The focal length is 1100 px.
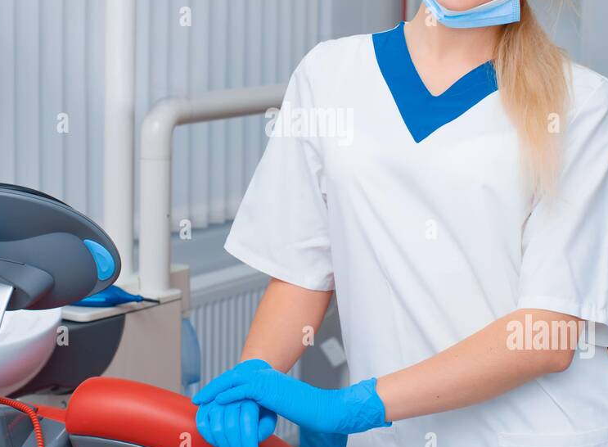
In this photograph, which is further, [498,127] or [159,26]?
[159,26]

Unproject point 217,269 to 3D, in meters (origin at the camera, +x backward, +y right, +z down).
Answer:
(-3.00, -0.23, 0.12)

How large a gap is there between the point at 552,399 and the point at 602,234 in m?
0.20

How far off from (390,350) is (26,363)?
48cm

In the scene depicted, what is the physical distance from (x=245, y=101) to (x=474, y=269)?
99cm

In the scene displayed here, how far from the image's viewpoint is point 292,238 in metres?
1.34

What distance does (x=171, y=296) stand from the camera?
79.6 inches

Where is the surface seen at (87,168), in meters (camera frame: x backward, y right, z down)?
(-2.52, -0.50, -0.13)

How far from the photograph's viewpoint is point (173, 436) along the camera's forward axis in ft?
3.59

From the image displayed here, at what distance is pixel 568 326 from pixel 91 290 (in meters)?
0.51

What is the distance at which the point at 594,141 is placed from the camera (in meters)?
1.22

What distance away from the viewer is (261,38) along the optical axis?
9.98ft

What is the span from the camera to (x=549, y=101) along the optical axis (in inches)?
47.8

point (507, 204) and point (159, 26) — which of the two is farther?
point (159, 26)

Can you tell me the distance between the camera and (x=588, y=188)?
3.95 ft

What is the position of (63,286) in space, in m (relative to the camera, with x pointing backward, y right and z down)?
(-1.03, -0.22, 0.06)

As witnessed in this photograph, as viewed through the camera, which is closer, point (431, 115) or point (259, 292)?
point (431, 115)

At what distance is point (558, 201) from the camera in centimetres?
120

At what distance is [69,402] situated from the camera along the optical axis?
110 cm

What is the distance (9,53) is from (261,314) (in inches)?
45.6

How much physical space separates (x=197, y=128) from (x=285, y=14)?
0.48 metres
